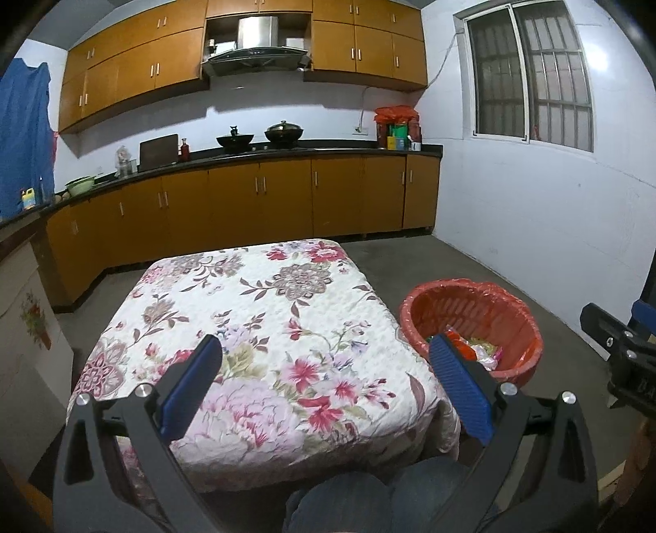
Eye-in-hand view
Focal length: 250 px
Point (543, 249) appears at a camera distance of 111.5 cm.
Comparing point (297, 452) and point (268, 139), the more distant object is point (268, 139).
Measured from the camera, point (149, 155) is 172.0 cm away.
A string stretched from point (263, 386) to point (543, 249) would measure 165.4 cm.
